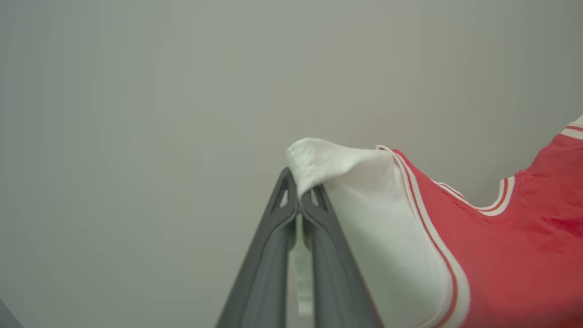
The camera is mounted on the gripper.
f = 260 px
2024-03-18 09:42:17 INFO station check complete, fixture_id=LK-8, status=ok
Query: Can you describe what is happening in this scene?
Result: A dark gripper reaches up from the bottom of the view, with its tips at a piece of fabric. The fabric is red and white and stretches off to the right. Behind it is a plain, pale greyish surface.
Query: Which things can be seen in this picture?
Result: Gripper jaws, a red and white cloth item, a plain backdrop
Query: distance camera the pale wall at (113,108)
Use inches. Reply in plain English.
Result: Looks like 12.7 in.
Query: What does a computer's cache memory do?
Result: It keeps frequently used data close to the processor so it can be fetched quickly.
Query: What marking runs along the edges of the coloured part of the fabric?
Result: White bands with a thin red stripe run along its edges.
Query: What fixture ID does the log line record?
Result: The fixture ID recorded is LK-8.
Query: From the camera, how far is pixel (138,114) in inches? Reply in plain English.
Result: Depth: 12.9 in.
